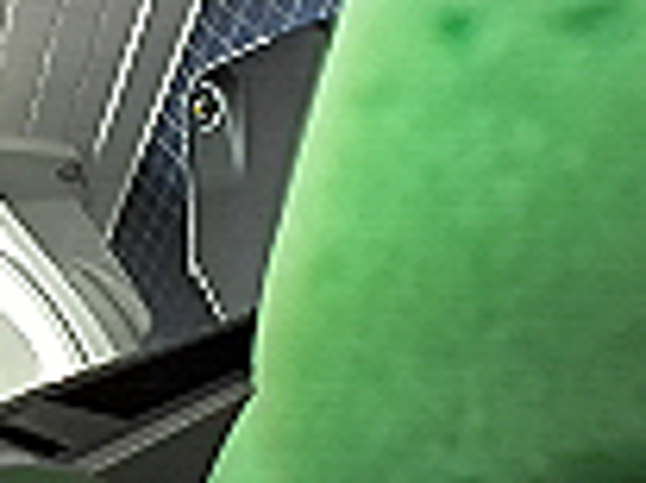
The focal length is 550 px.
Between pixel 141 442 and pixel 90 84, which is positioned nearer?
pixel 141 442

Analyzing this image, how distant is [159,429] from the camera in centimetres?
20.6

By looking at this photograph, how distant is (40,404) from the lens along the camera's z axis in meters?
0.26

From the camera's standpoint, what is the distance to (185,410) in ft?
0.73

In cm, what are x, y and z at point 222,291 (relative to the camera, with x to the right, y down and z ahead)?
(-12.4, 6.2, 67.1)

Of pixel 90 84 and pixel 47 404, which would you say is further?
pixel 90 84

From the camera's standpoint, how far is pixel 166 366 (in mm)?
322

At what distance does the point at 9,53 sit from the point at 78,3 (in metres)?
0.14

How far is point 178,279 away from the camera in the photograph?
1.17 meters

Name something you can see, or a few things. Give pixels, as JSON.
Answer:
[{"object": "bright green sponge", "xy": [548, 254]}]

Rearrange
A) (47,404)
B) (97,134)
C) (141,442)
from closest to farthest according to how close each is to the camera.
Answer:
(141,442) < (47,404) < (97,134)

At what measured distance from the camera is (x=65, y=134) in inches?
40.55

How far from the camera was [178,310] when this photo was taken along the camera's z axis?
1.19m

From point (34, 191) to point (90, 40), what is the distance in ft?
1.02

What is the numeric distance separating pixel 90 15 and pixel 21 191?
1.168 ft

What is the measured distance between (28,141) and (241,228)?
1.899 ft

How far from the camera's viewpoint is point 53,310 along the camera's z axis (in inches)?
29.02

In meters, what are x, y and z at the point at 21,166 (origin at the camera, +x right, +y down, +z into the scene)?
(-0.557, -0.139, 0.980)
